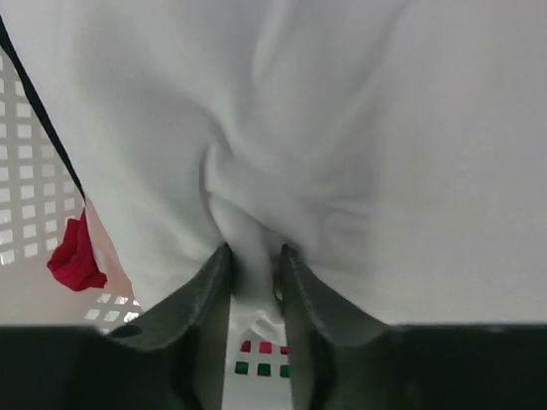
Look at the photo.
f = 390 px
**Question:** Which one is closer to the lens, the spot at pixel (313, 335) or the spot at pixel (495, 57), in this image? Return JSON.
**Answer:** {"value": "spot at pixel (313, 335)"}

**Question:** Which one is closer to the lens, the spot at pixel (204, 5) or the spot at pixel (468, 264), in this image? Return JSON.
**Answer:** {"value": "spot at pixel (204, 5)"}

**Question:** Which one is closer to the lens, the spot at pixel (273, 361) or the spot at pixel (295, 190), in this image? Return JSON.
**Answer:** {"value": "spot at pixel (295, 190)"}

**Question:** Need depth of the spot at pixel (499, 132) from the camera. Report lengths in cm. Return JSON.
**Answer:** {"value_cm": 12.8}

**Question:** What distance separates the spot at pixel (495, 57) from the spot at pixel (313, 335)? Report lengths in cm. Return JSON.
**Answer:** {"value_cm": 10.2}

